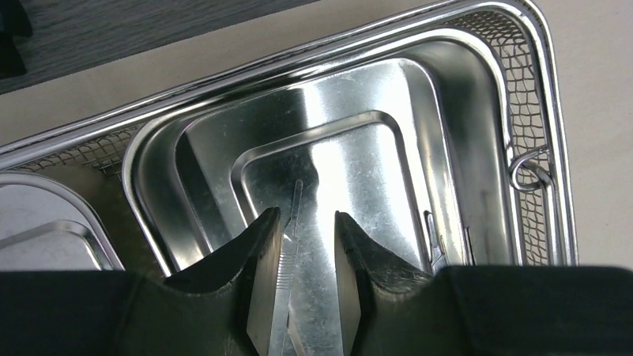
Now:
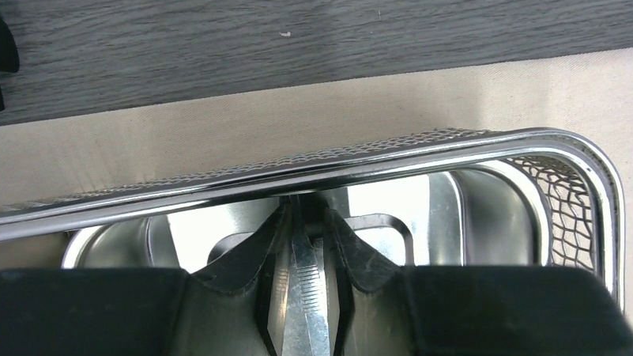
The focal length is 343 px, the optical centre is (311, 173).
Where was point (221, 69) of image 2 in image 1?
[212, 6]
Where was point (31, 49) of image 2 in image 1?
[39, 13]
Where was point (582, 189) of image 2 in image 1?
[521, 38]
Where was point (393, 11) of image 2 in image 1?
out of view
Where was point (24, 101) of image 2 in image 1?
[43, 62]
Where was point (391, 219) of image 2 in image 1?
[380, 114]
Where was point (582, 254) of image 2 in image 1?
[530, 95]
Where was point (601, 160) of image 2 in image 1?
[530, 6]
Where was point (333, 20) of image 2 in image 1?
out of view
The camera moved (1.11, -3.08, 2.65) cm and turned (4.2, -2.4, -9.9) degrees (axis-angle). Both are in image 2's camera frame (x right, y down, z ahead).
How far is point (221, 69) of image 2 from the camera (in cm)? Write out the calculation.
Same point in image 1: (212, 6)
Lens distortion: small
Corrected for the turn = (212, 6) rotated by (-4.2, 2.4, 9.9) degrees = (257, 25)
Parallax in y = 25 - 69 = -44 px
Pixels from centre = 25 - 173 = -148 px
Depth = (focal length · move down - pixels from centre · move ahead) / parallax = (343 · (-3.08) - (-148) · 2.65) / (-44) = (-1056.44 - (-392.2)) / (-44) = -664.24 / (-44) = 15.1 cm
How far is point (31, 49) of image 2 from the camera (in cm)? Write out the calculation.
Same point in image 1: (39, 13)
Lens distortion: small
Corrected for the turn = (39, 13) rotated by (-4.2, 2.4, 9.9) degrees = (97, 7)
Parallax in x = 97 - 31 = 66 px
Pixels from centre = 97 - 311 = -214 px
Depth = (focal length · move right - pixels from centre · move ahead) / parallax = (343 · 1.11 - (-214) · 2.65) / 66 = (380.73 - (-567.1)) / 66 = 947.83 / 66 = 14.4 cm
